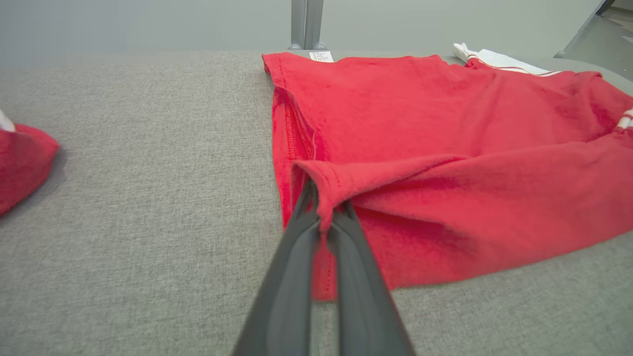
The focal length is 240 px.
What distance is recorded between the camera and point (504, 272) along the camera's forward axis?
0.14 meters

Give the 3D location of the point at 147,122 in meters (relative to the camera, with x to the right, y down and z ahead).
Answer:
(-0.134, -0.038, 0.188)

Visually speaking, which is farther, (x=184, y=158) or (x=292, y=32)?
(x=292, y=32)

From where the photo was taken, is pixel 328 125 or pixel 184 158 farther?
pixel 328 125

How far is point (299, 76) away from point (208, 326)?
20.3cm

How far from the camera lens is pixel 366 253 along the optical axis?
68 mm

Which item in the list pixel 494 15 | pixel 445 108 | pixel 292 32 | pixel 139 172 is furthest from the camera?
pixel 494 15

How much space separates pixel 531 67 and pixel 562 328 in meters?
0.37

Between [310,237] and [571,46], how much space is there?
4.308 ft

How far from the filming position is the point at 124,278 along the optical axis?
11.8cm

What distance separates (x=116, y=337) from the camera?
104 millimetres

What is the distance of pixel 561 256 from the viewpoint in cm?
15.0

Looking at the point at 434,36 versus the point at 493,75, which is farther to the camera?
the point at 434,36

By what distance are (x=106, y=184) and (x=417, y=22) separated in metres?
0.75

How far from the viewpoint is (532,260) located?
14.4 centimetres

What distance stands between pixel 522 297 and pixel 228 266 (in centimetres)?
16.5

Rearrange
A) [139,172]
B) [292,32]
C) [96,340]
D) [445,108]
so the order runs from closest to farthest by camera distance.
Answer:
[96,340] < [139,172] < [445,108] < [292,32]

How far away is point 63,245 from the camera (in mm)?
125

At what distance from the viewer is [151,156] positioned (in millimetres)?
167

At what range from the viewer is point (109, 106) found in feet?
0.65

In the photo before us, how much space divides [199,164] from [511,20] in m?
0.96

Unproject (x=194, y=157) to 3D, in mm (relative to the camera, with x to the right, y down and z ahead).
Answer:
(-86, -9, 169)

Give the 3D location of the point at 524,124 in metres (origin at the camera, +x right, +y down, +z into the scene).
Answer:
(0.203, -0.045, 0.228)
